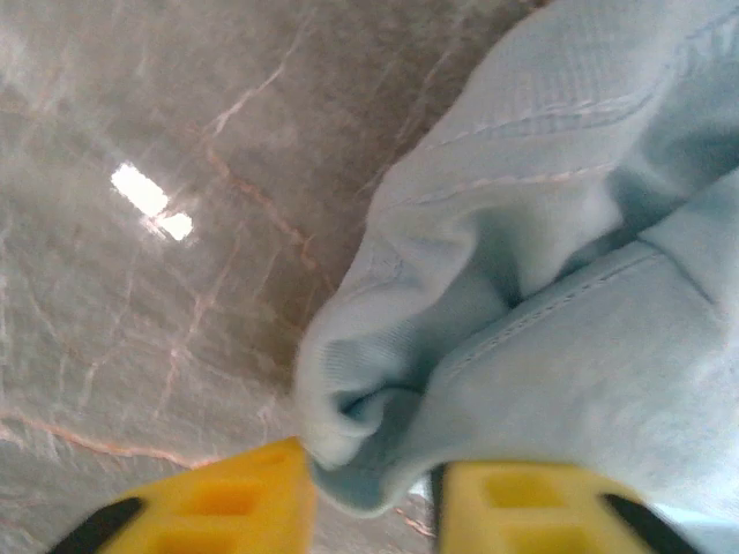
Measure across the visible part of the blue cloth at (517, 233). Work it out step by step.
Real size ≈ 6.5 cm
Opposite edges: (517, 27), (517, 458)
Apparent size = 458 - 27 = 431 px
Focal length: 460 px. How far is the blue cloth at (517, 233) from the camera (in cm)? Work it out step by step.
Depth = focal length · real size / apparent size = 460 · 6.5 / 431 = 6.9 cm
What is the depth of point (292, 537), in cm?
6.9
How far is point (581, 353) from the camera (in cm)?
6.7
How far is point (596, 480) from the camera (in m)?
0.067
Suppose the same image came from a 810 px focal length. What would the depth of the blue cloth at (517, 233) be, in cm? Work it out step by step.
Depth = focal length · real size / apparent size = 810 · 6.5 / 431 = 12.2 cm
